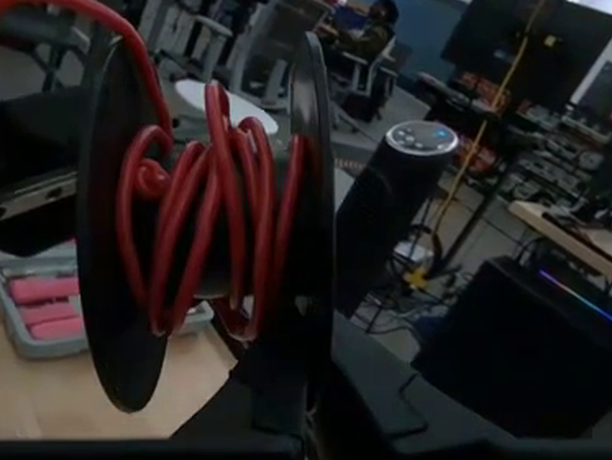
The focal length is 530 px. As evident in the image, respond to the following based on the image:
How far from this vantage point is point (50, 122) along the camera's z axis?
0.468 feet

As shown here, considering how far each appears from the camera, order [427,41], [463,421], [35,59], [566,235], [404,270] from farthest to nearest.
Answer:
[427,41], [35,59], [404,270], [566,235], [463,421]

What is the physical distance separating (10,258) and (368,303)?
2031mm

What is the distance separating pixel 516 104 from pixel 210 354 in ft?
7.30

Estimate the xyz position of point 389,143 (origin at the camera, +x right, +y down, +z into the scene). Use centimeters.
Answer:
(14.3, -15.0, 95.6)

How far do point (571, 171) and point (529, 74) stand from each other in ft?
8.70

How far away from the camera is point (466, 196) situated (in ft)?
11.66

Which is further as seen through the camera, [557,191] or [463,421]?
[557,191]

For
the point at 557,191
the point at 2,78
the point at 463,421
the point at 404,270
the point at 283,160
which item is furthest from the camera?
the point at 557,191

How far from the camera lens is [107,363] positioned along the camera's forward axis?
103 mm

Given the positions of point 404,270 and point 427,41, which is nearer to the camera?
point 404,270

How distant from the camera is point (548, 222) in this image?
2135 mm

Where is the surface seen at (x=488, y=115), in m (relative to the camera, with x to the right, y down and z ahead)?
(0.778, -0.491, 2.392)

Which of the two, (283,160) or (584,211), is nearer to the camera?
(283,160)

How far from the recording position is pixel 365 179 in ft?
3.25

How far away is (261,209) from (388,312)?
2.38 m

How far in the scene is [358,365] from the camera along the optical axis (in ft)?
0.25

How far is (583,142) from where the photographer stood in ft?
15.40

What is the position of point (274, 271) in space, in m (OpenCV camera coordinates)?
(-0.007, 0.009, 0.108)

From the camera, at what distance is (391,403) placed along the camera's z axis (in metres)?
0.07

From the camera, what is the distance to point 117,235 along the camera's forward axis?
0.11 m

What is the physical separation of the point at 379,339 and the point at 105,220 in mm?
2220

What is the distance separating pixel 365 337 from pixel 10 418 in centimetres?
37.9
